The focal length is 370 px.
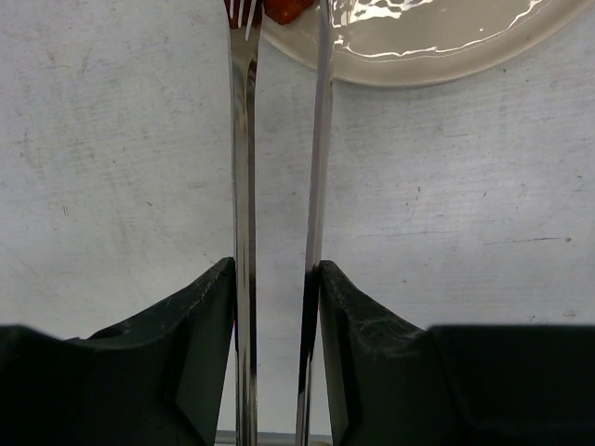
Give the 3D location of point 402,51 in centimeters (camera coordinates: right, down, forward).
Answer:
(5.4, -8.5, 17.5)

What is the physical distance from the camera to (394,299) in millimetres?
232

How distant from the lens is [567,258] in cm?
20.2

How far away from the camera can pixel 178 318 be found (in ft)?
0.278

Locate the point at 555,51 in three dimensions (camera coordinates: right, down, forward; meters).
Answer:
(0.124, -0.082, 0.170)

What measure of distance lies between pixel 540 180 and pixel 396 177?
0.074 m

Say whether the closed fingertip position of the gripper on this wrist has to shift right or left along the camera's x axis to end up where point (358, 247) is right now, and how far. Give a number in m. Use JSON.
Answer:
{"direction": "right", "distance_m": 0.047}

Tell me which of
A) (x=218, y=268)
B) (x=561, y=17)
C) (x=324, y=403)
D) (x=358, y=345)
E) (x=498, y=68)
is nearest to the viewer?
(x=358, y=345)

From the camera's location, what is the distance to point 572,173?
186 mm

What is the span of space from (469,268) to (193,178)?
0.576 feet

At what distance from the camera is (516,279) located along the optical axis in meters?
0.212

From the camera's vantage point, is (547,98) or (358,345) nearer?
(358,345)

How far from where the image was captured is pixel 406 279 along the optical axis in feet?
0.739

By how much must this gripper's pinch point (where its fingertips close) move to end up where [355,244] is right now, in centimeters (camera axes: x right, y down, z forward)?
(4.5, -0.6, 7.4)

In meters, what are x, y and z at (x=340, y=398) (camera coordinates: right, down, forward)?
(0.011, 0.037, 0.079)

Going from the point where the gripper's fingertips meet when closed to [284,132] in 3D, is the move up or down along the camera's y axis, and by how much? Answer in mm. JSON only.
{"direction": "up", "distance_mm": 70}

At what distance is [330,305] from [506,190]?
0.150 meters

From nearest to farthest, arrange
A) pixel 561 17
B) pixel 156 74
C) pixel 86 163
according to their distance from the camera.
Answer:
pixel 561 17 → pixel 156 74 → pixel 86 163

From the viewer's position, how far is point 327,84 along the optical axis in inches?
7.56

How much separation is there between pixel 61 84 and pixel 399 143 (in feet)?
0.671

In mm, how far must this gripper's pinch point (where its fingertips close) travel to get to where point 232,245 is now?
95

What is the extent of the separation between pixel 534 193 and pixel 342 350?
0.174m

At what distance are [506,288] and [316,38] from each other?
177mm

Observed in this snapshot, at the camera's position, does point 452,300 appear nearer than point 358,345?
No

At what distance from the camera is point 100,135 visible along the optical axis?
0.228m

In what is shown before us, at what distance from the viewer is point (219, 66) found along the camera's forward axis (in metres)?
0.200
